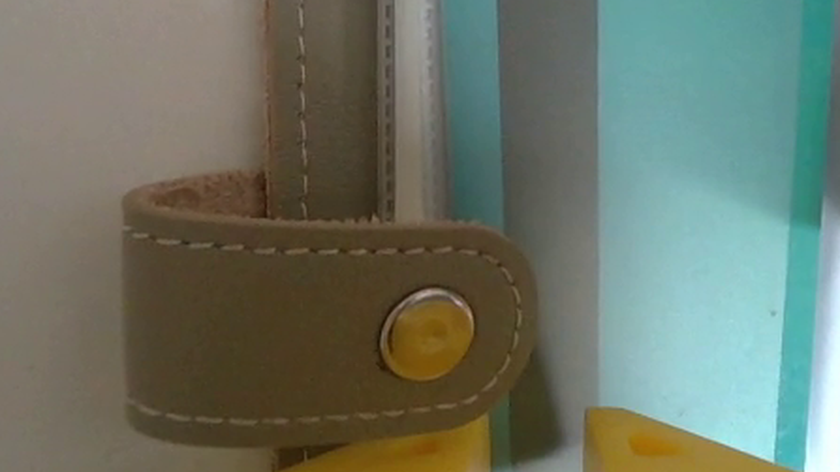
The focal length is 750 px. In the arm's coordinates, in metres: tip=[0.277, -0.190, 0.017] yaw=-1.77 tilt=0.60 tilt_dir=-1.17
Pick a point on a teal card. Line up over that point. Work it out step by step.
Teal card: pixel (700, 166)
Spot straight below the gripper: (537, 440)
Offset right in the image ~ 0.023 m
Offset up in the image ~ 0.034 m
Image right, in the arm's axes = (cos(yaw), sin(yaw)) = (cos(-1.77), sin(-1.77)) = (-0.198, -0.980)
Image up, in the arm's axes = (-sin(yaw), cos(yaw)) = (0.980, -0.198)
Move = offset right * image right + offset up * image up = 0.023 * (-0.198, -0.980) + 0.034 * (0.980, -0.198) = (0.029, -0.029) m
Target = tip + move = (0.277, -0.190) + (0.029, -0.029) = (0.306, -0.219) m
Length of the move = sqrt(0.029**2 + (-0.029)**2) = 0.041 m
Lined up before the move (within 0.02 m)? 0.041 >= 0.02, so no
